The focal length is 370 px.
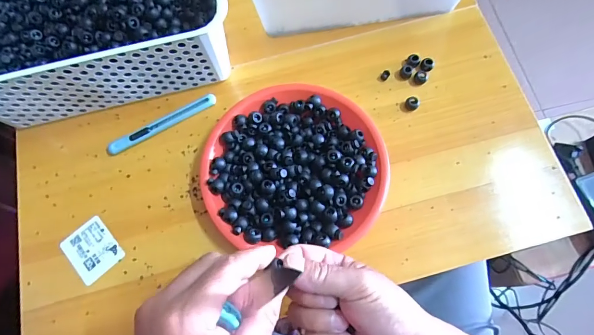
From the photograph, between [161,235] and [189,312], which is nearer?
[189,312]

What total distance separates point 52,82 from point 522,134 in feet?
1.658

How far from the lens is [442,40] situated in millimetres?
463

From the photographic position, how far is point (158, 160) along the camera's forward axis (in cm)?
43.2

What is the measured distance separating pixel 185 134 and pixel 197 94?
5.3 centimetres

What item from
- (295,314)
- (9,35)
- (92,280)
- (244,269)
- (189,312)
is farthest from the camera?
(9,35)

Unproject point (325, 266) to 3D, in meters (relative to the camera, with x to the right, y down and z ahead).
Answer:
(0.021, 0.074, 0.274)

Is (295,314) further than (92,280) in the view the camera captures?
No

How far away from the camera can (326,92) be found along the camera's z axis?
1.360 ft

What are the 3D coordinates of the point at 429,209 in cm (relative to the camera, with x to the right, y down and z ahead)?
(14.3, 4.5, 39.9)

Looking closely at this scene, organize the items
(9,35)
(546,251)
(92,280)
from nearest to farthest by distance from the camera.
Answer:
(92,280), (9,35), (546,251)

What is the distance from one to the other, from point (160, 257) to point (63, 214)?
0.125 metres

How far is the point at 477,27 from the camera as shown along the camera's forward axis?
472 mm

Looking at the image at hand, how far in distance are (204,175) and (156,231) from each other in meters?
0.084

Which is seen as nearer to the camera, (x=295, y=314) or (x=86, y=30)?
(x=295, y=314)

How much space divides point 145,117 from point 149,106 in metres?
0.015

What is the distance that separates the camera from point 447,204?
401 mm

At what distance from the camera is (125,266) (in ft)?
1.292

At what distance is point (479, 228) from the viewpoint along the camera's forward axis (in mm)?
394

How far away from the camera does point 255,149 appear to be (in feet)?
1.310

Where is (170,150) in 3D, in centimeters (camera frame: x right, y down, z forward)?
(-14.9, -2.0, 43.5)

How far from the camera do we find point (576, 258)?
62.9cm

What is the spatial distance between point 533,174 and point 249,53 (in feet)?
1.192
